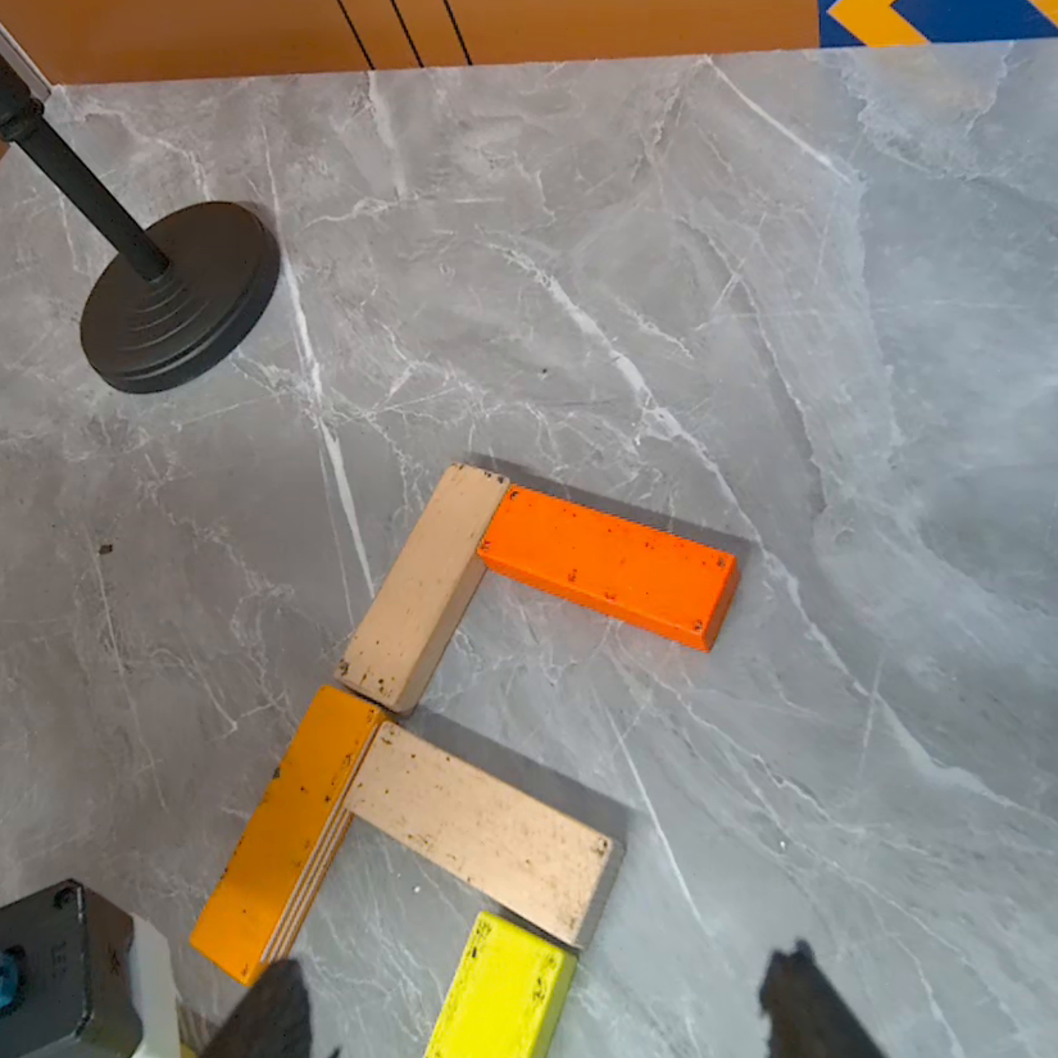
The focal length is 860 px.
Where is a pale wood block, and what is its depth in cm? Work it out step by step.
Position in the image: (426, 593)
Endpoints: (370, 698), (491, 473)
Span in the image = sqrt((491 - 370)^2 + (698 - 473)^2) = 255 px
True span ≈ 8.8 cm
Distance from the camera = focal length * true span / span in the image = 860 * 8.8 / 255 = 29.7 cm
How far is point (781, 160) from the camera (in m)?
0.37
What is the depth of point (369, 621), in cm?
31.4
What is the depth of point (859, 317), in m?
0.32
